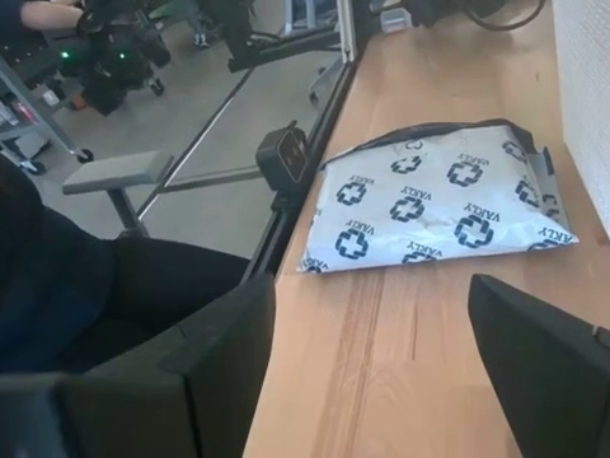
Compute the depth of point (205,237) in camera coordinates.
Looks like 192.9 centimeters.
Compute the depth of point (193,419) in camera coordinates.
Looks like 6.2 centimeters.
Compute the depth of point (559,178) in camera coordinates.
Looks like 30.2 centimeters.
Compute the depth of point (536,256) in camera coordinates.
Looks like 26.0 centimeters.
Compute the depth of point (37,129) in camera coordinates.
Looks like 306.6 centimeters.
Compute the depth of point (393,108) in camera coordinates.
Looks like 49.2 centimeters.
